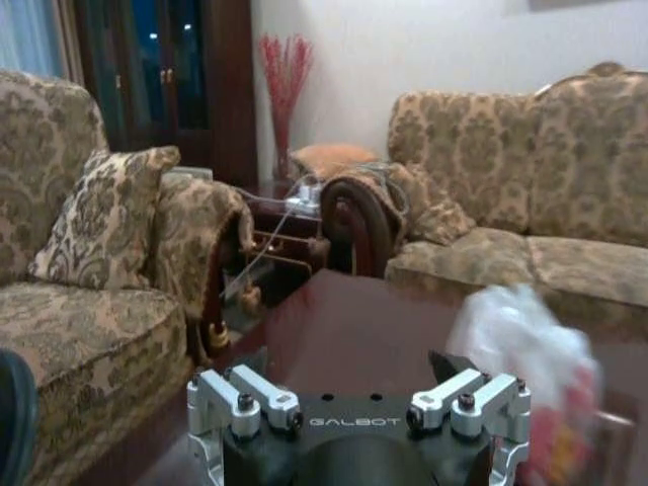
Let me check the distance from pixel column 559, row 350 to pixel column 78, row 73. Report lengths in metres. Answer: 3.58 meters
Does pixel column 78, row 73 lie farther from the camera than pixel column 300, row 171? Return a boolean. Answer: true
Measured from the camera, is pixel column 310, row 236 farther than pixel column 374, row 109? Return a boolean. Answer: false
